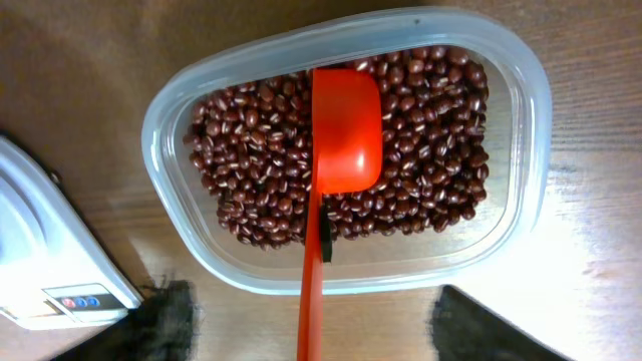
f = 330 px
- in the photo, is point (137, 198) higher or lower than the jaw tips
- higher
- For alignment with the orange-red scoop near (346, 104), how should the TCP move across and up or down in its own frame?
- 1.1 centimeters right / 4.4 centimeters up
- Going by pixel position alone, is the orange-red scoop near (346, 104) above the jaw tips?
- yes
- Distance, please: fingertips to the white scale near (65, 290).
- 29.8 centimeters
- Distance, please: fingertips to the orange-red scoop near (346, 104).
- 7.4 centimeters
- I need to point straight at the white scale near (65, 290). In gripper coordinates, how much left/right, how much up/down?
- 22.3 centimeters left / 13.5 centimeters down
